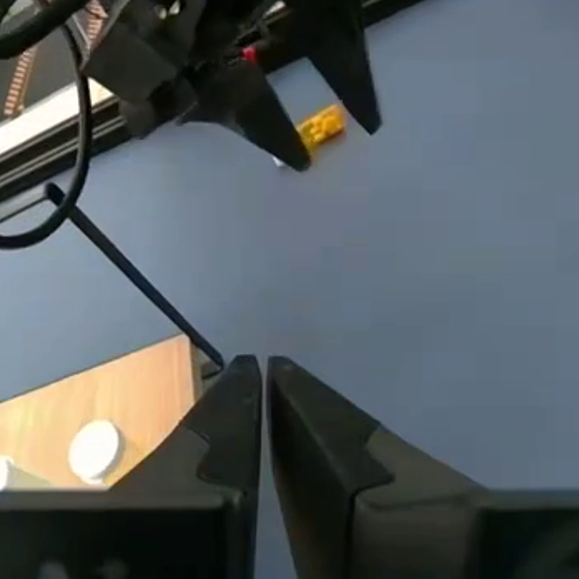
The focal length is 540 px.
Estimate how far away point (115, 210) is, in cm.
52.6
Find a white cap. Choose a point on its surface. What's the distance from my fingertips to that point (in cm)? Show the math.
Where the fingertips would meet: at (264, 378), depth: about 11.0 cm
White cap: at (97, 440), depth: about 24.6 cm
Forward = object depth - fingertip depth = 24.6 - 11.0 = 13.6 cm
Right of the fingertips: about -6.4 cm
Down from the fingertips: about 5.2 cm
Straight-line distance = sqrt(forward^2 + right^2 + down^2) = sqrt(13.6^2 + (-6.4)^2 + 5.2^2) = 15.9 cm
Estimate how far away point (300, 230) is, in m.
0.399
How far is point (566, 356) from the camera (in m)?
0.270
